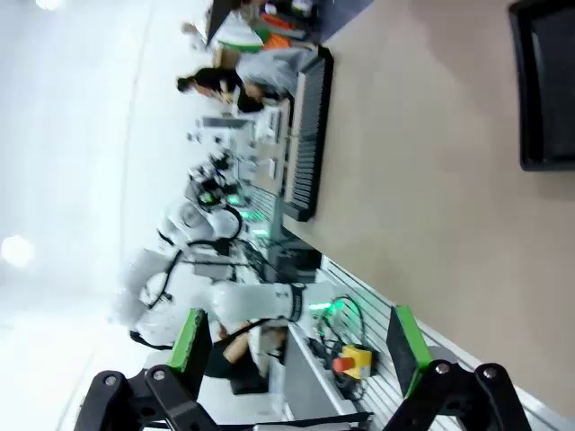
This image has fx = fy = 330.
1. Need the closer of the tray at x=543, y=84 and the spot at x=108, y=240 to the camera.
tray at x=543, y=84
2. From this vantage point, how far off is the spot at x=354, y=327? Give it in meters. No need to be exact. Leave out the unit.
0.90
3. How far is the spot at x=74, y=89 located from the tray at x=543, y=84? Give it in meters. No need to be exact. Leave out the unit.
5.68
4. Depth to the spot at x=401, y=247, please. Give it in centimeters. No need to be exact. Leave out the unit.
49
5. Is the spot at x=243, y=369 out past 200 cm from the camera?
yes
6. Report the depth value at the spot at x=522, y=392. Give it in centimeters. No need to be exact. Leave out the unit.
33
